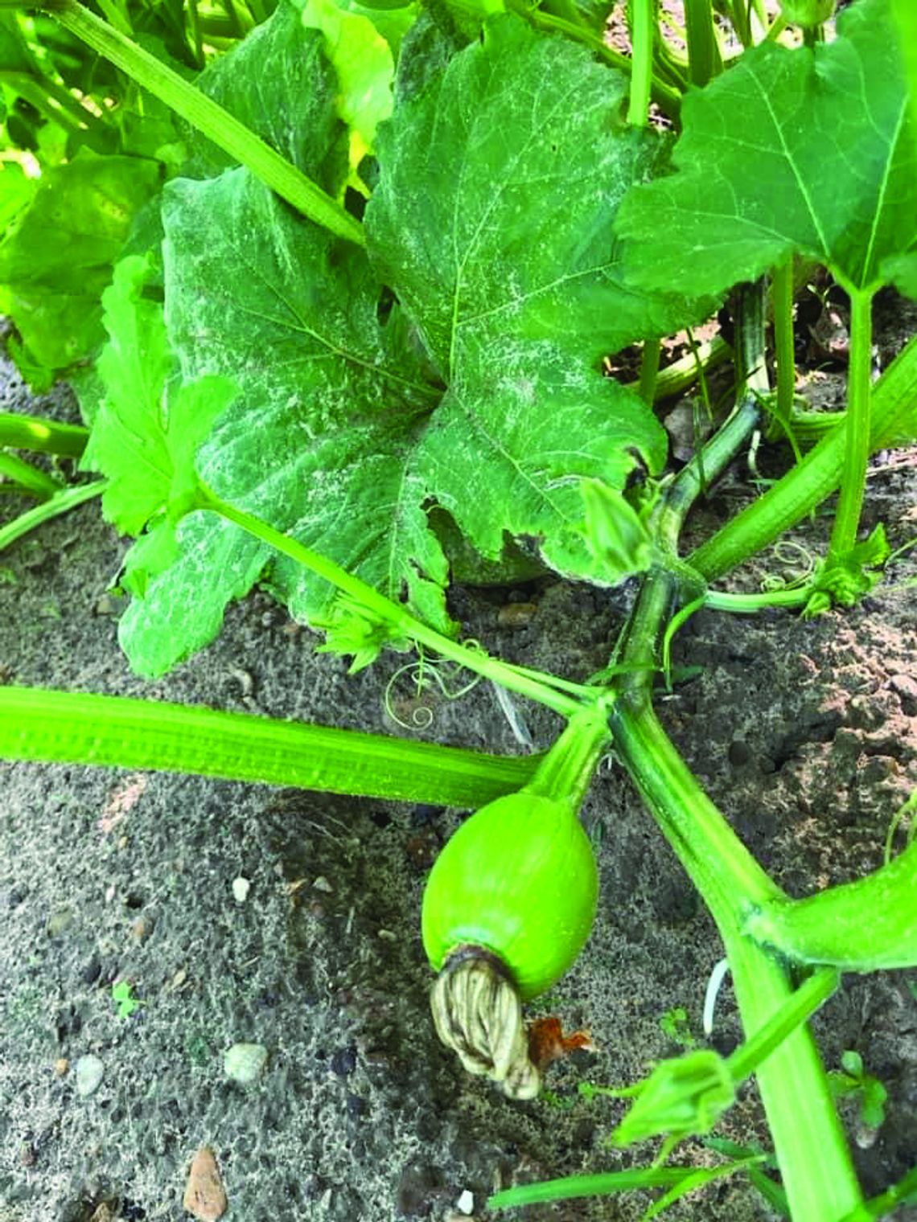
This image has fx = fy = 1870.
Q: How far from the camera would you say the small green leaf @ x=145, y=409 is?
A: 63.2 centimeters
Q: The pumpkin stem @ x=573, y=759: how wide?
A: 1.8 centimeters
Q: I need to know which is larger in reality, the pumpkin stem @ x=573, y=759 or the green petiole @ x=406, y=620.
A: the green petiole
